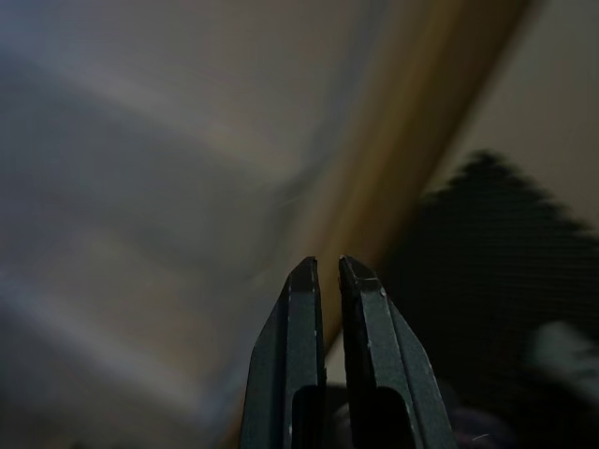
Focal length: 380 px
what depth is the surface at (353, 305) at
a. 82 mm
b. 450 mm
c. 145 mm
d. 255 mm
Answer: a
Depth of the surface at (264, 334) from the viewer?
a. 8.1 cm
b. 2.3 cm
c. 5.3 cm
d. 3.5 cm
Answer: a
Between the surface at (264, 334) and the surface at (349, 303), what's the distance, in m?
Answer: 0.020 m.
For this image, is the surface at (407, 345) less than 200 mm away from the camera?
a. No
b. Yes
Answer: b
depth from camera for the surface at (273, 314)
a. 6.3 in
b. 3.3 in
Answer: b
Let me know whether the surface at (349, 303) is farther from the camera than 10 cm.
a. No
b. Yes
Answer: a
